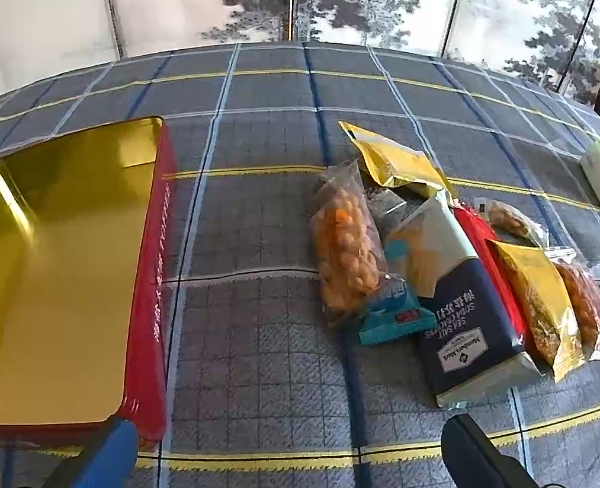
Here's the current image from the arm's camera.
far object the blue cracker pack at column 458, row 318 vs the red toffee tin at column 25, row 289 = the red toffee tin
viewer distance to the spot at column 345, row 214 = 21.0 cm
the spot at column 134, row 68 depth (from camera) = 47.2 cm
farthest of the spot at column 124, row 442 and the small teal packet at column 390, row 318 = the small teal packet at column 390, row 318
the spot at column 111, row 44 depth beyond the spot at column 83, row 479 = 80.1 cm
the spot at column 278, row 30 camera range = 89.8 cm
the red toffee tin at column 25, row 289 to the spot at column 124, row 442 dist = 20.4 cm
